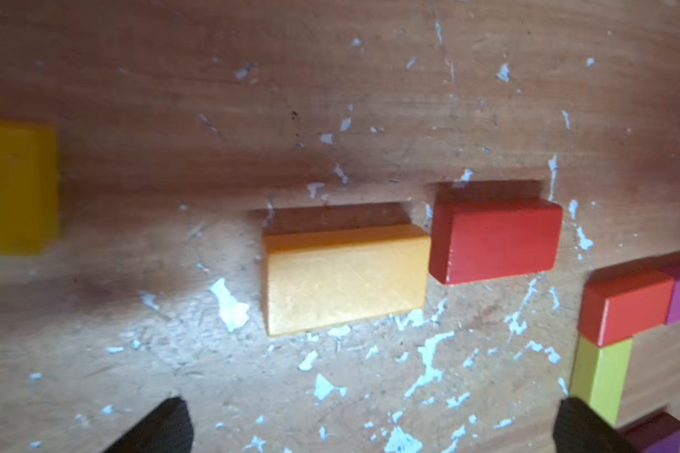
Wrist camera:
Prompt: Distance of the red block at (496, 241) from the lens (centimetres)? Return JSON.
Response: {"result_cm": 15}

Prompt: distance from camera to the orange block at (345, 276) (centimetres)? Return JSON.
Response: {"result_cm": 13}

Prompt: How far left or right of the fingertips is the red block at (496, 241) (centimetres)? Return JSON. Count right as positive.
Response: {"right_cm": 5}

Prompt: Give the up/down error between the gripper's forward axis and the orange block at (345, 276), measured in the wrist camera view. Give it in centimetres. Return JSON. Count up as positive.
Response: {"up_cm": 1}

